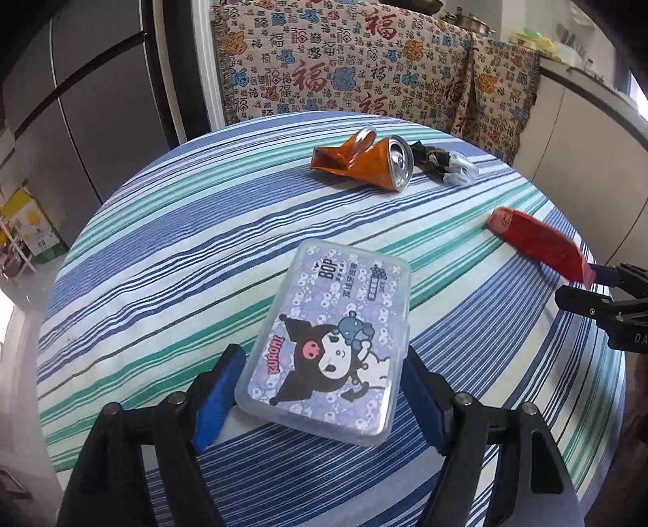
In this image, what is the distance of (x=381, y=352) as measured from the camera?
9.2 cm

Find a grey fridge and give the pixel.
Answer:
[81, 106]

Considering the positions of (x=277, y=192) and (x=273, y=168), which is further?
(x=273, y=168)

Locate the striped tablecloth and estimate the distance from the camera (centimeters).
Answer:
(162, 260), 16.3 centimeters

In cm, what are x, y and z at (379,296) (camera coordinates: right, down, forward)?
(2.6, 0.8, 10.7)

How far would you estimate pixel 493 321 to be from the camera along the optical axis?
13.4cm

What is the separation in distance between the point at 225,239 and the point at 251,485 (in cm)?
16.0

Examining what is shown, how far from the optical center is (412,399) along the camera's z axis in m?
0.09

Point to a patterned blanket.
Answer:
(344, 61)

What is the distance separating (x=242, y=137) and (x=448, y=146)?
1.054 feet

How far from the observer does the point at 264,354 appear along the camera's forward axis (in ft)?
0.30

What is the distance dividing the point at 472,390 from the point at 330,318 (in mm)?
92

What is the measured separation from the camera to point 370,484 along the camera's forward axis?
0.08 meters

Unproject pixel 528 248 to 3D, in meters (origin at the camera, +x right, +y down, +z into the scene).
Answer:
(0.191, -0.028, 0.167)

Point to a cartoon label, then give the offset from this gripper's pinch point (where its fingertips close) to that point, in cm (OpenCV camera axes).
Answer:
[328, 345], offset (0.3, -0.9, -3.7)

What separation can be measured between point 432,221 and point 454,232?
21 mm

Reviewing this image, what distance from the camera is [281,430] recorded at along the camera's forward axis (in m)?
0.10

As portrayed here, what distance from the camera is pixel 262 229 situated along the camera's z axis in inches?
7.13

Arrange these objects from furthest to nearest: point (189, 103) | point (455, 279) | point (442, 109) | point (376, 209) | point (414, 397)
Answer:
1. point (442, 109)
2. point (189, 103)
3. point (376, 209)
4. point (455, 279)
5. point (414, 397)

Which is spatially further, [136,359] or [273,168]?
[273,168]

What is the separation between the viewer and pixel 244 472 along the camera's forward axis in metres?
0.09
